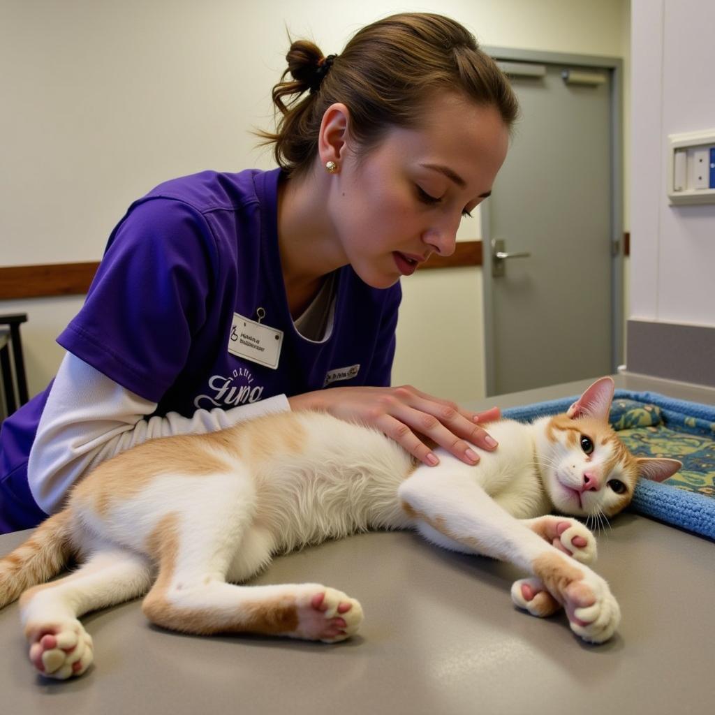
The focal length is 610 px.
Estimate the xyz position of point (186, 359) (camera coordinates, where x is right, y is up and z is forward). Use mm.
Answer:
(-274, -3, 983)

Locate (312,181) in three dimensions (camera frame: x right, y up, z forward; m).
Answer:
(-0.08, 0.33, 1.14)

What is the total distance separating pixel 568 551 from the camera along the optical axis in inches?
29.6

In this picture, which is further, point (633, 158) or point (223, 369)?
point (633, 158)

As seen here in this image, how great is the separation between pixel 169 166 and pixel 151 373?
2.28 m

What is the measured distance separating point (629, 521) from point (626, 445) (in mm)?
313

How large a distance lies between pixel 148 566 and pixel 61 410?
0.26 m

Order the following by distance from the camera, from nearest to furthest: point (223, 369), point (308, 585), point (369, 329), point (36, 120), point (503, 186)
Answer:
1. point (308, 585)
2. point (223, 369)
3. point (369, 329)
4. point (36, 120)
5. point (503, 186)

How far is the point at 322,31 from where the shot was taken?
314 centimetres

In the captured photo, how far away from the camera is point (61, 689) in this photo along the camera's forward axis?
0.56m

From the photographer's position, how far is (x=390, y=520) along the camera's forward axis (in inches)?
36.2

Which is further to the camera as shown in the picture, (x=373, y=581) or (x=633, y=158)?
(x=633, y=158)

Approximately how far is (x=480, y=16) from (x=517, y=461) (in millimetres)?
3294

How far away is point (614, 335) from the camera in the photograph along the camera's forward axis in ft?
14.2

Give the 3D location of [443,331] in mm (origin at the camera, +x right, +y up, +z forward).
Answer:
(518, 157, 3684)

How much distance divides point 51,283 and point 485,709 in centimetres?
273

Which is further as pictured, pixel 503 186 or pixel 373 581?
pixel 503 186

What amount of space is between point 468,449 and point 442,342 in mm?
2788

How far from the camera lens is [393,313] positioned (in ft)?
4.61

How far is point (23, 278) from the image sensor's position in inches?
105

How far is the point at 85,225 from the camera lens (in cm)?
277

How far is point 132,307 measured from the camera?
0.88 meters

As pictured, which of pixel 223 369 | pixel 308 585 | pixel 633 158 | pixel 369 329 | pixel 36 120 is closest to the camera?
pixel 308 585
